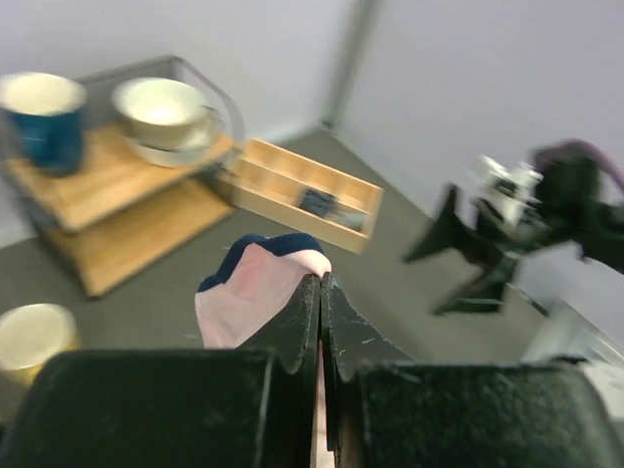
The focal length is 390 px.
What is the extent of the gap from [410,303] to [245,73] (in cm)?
55.7

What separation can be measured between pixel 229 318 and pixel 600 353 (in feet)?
2.925

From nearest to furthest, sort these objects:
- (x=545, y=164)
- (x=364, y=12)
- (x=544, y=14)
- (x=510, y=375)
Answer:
(x=510, y=375)
(x=545, y=164)
(x=544, y=14)
(x=364, y=12)

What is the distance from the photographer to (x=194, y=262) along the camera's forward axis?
686 mm

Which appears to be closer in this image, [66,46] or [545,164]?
[545,164]

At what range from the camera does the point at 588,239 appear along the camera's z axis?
42.2cm

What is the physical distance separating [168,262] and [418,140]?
2.065 ft

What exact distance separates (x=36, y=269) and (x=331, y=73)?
0.760m

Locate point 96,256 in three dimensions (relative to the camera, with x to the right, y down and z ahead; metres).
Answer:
(-0.351, 0.036, 0.634)

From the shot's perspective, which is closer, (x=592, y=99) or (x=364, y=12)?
(x=592, y=99)

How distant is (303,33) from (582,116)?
1.833 ft

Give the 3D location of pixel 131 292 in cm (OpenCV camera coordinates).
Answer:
(-28.8, 9.3, 62.4)

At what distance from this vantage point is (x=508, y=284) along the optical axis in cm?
41.9

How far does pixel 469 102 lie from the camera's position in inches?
31.67

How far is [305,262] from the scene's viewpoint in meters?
0.146

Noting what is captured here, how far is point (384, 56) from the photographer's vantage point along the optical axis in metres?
0.900

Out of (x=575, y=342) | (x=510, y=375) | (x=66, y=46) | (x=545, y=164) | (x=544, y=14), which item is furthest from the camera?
(x=575, y=342)

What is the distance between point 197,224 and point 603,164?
2.023ft

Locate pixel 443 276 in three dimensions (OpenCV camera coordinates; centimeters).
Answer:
(27.4, 8.8, 80.5)

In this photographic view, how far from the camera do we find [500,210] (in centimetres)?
42.3

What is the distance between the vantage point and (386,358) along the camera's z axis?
3.3cm

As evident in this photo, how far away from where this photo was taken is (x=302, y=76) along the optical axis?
901 mm
